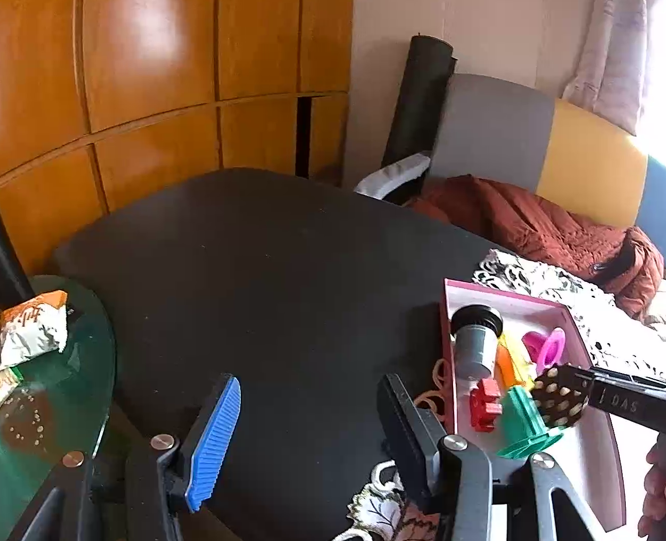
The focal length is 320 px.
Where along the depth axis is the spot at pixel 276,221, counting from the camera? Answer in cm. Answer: Approximately 52.6 centimeters.
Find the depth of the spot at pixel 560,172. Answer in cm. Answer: About 79.3 centimeters.
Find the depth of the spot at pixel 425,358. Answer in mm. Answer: Maybe 307 millimeters.
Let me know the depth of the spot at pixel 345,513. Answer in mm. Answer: 178 millimeters from the camera.
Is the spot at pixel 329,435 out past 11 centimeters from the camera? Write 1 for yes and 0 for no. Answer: 1
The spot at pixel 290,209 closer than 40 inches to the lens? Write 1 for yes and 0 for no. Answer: 1
